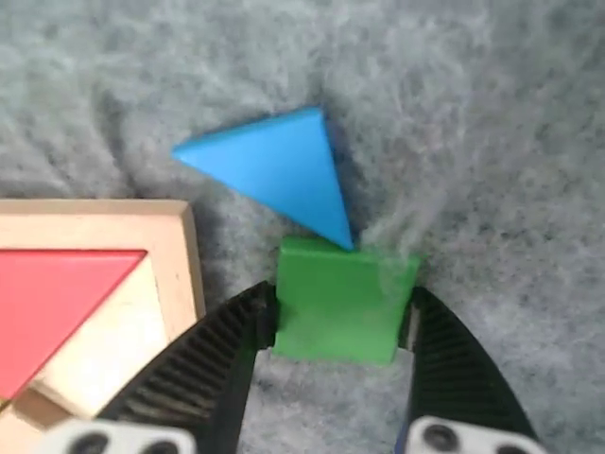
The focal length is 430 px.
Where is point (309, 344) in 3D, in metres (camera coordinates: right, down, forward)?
(0.003, 0.034, 0.121)

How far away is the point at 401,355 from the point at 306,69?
0.086 metres

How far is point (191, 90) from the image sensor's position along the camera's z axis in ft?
0.314

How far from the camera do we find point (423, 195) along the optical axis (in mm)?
105

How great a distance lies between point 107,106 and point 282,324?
7.0 centimetres

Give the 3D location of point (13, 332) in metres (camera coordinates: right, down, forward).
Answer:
(-0.076, 0.030, 0.116)

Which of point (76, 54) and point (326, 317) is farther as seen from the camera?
point (326, 317)

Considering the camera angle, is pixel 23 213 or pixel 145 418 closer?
pixel 145 418

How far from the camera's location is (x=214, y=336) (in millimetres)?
98

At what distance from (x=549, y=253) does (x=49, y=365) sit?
0.148 meters

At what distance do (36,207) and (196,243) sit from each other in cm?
3.8

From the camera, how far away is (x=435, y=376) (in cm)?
8.9

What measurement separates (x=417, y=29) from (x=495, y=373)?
0.237 ft

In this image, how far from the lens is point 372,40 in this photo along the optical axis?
0.293ft

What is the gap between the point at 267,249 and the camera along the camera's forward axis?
11.4cm

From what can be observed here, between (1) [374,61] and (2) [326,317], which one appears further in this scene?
(2) [326,317]

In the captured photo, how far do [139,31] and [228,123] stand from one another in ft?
0.084

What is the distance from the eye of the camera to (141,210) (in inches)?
3.91

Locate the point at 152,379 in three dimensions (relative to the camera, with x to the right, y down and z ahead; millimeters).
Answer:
(-29, 32, 87)

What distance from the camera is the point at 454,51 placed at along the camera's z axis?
0.294 ft

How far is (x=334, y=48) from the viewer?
0.297 ft
